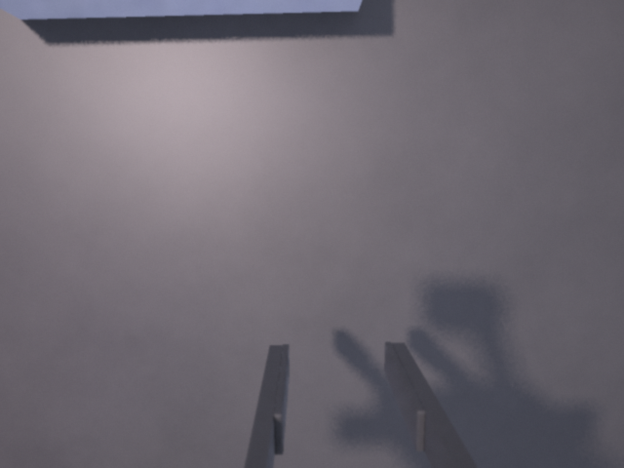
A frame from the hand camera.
Operator: Compare the depth of pixel (543, 371) and pixel (573, 17); which is closer to the camera?
Robot: pixel (573, 17)
Operator: Guess how far pixel (176, 303) is from the lens. Answer in cm. No need to be exact.
Robot: ~21 centimetres
Operator: Measure the straight-line distance from pixel (573, 17) to pixel (1, 209). Answer in cm. No need to be exact.
Robot: ~31 centimetres
Operator: Find the distance between pixel (472, 378) and the camera. Answer in cm. No need to be exact.
Robot: ~22 centimetres
Operator: What is the depth value of pixel (1, 209)? Answer in cm. No need to be exact.
Robot: ~19 centimetres
Operator: How much distance separates the camera from pixel (445, 197)? Answer in cm. No need to be exact.
Robot: ~20 centimetres
Operator: Tell me the distance between the camera and pixel (18, 11). Answer in cm. No need to be exact.
Robot: ~17 centimetres
